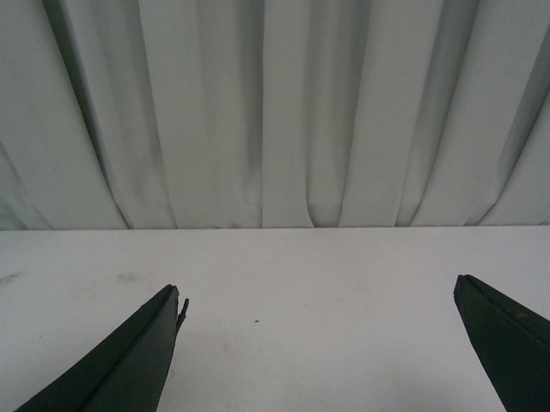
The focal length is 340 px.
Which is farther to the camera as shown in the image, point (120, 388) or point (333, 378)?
point (333, 378)

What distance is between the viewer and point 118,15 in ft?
1.27

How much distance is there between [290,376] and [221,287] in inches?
6.35

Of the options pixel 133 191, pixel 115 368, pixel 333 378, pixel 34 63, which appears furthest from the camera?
pixel 133 191

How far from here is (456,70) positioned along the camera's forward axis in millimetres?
424

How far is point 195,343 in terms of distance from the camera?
38.8 cm

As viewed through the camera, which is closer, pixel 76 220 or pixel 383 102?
pixel 383 102

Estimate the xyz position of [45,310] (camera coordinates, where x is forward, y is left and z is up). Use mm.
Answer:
(436, 295, -129)

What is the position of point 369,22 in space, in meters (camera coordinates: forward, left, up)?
(0.377, -0.105, 0.209)

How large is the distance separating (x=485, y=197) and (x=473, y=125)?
0.15 meters

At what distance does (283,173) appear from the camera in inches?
19.38

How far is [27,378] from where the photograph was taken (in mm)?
356

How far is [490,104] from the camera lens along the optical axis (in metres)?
0.42

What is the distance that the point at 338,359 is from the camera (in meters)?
0.37

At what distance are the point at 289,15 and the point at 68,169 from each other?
1.232 feet

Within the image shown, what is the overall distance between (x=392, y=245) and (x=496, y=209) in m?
0.18

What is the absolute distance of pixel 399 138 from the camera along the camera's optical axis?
17.92 inches

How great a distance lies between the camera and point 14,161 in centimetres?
48.8

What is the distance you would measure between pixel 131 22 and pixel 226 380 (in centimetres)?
41.1

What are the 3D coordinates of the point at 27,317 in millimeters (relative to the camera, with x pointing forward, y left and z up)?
(427, 313, -135)

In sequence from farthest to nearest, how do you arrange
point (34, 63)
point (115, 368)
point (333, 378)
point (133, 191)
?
point (133, 191) > point (34, 63) > point (333, 378) > point (115, 368)

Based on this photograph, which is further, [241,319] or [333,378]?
[241,319]

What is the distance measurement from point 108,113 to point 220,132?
0.477 feet
